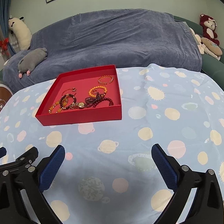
**Please estimate how far the gold watch at pixel x=81, y=105 lies from the red shallow box at pixel x=80, y=118. Give it in millimeters.**
approximately 64 mm

**Need the farther of the gold watch at pixel x=81, y=105 and the red shallow box at pixel x=80, y=118 from the camera.**
the gold watch

**Report the point-to-point distance between point x=104, y=123 and point x=123, y=91. Give it in millimeters.**
approximately 140 mm

**Estimate, in the real 3D scene, the distance from point x=182, y=75 to point x=96, y=167. Give it in millimeters.**
approximately 508 mm

**depth from camera for point x=70, y=148
Give it in millimeters.**
approximately 230 mm

**Depth reading at point x=123, y=91 in millimeters?**
approximately 355 mm

**If you measured from the camera, would point x=112, y=40 or point x=96, y=167 be closer?**
point x=96, y=167

